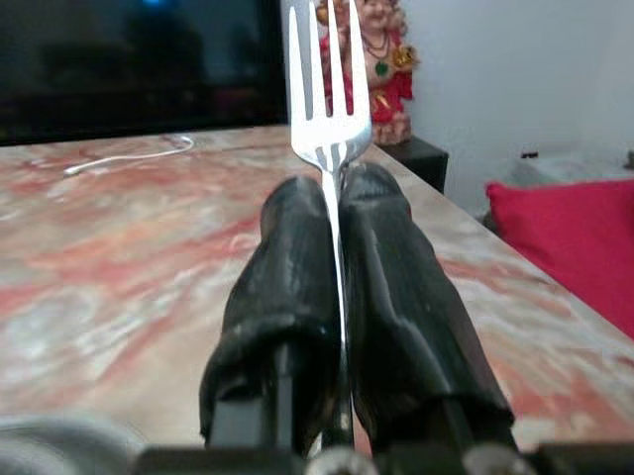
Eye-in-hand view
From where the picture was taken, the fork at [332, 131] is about 114 mm away.
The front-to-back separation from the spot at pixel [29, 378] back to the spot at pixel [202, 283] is 89 mm.
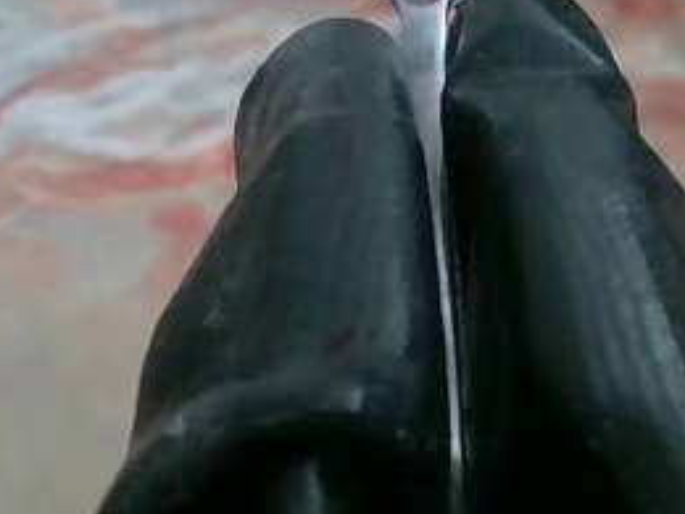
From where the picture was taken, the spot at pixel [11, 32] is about 474 mm away.
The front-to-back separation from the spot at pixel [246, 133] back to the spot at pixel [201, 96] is 327 mm.
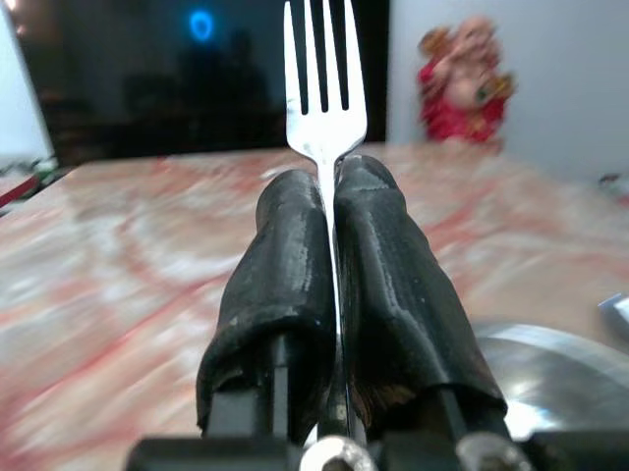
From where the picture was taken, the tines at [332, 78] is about 111 mm away.
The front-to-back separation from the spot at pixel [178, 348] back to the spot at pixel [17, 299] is 68 mm.
